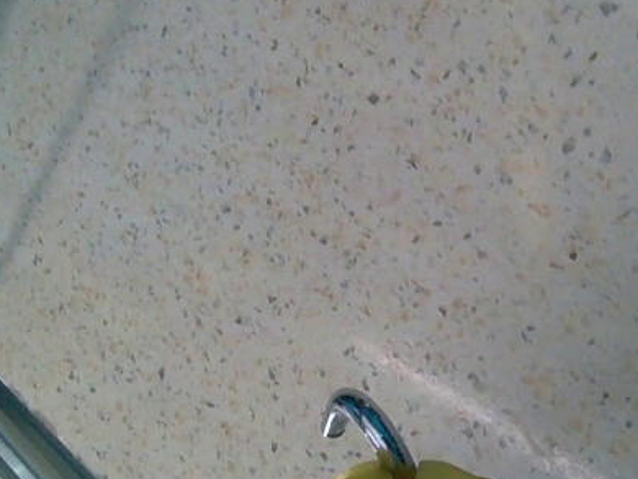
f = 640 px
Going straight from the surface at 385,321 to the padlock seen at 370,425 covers 10 cm.
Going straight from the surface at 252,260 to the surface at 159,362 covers 7 cm.
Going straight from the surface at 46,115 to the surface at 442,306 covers 22 cm.
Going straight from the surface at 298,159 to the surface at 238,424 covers 10 cm.
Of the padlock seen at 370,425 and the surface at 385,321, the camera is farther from the surface at 385,321.
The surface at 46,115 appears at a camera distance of 31 cm.
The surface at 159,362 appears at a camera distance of 26 cm.
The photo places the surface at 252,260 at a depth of 23 cm.
